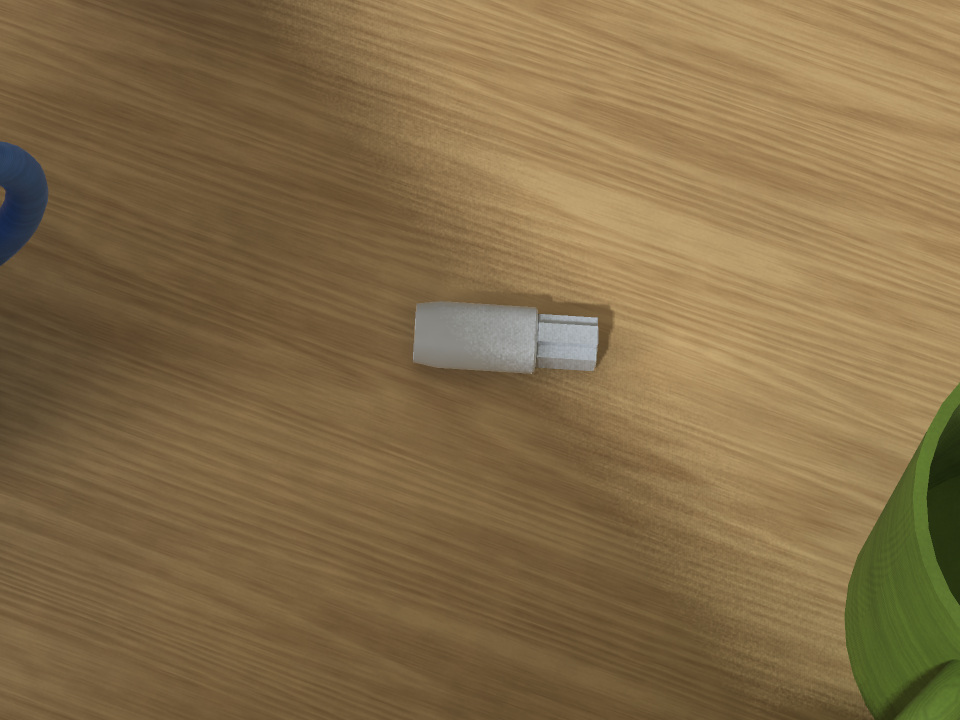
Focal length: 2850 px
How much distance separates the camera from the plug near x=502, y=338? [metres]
~0.697 m
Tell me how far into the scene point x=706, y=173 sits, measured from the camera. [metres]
~0.731 m
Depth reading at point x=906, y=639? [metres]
~0.632 m
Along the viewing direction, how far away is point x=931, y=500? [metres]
~0.695 m
